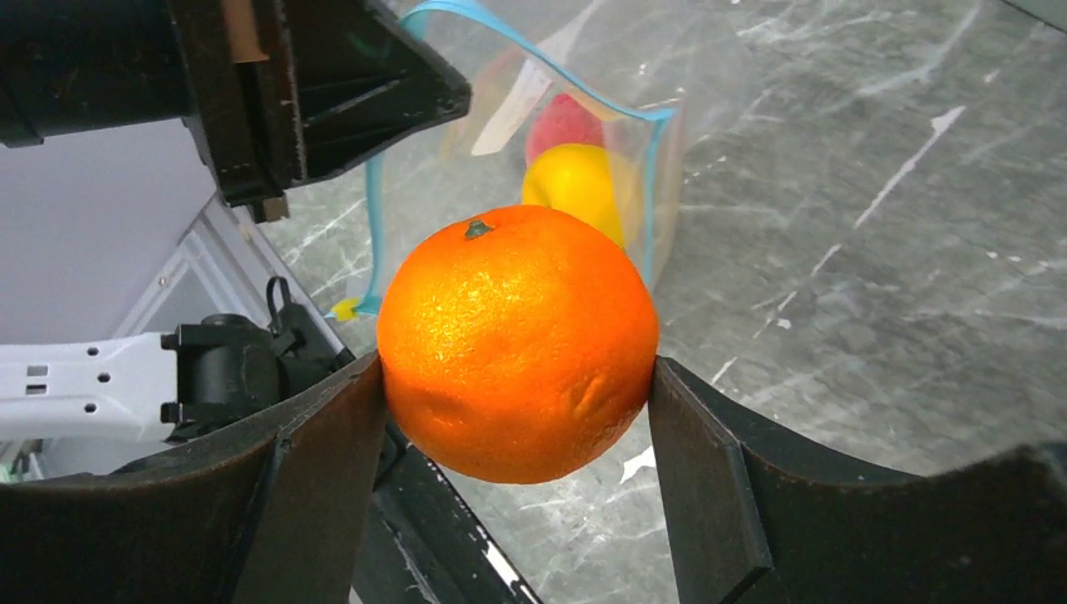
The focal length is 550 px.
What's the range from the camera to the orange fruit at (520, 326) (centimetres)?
11.9 cm.
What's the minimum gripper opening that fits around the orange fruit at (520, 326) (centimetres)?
6.6 cm.
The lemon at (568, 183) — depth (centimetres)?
32.8 cm.
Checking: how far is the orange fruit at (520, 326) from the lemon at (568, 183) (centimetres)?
22.3 cm.
